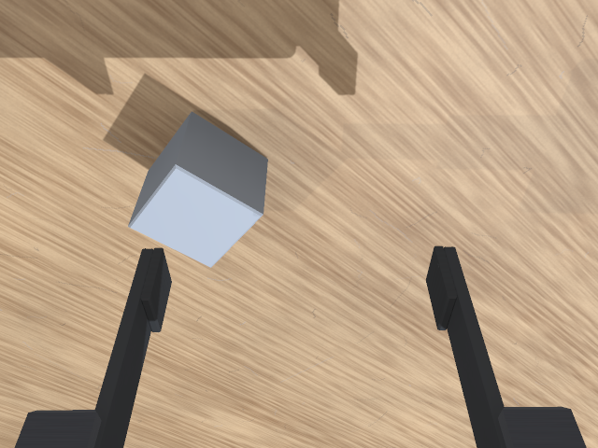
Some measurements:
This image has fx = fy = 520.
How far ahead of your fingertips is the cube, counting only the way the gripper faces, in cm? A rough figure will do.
Still 3 cm.
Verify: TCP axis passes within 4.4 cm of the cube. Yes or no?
Yes
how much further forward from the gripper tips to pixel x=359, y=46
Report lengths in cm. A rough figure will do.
Pixel x=359, y=46: 6 cm.
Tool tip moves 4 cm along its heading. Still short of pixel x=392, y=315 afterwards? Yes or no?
Yes
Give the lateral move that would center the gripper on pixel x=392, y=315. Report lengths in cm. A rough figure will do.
Should be 5 cm right.
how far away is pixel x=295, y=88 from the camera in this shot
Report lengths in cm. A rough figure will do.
That's 17 cm.
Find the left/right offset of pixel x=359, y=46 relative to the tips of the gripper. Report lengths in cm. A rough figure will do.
2 cm right.
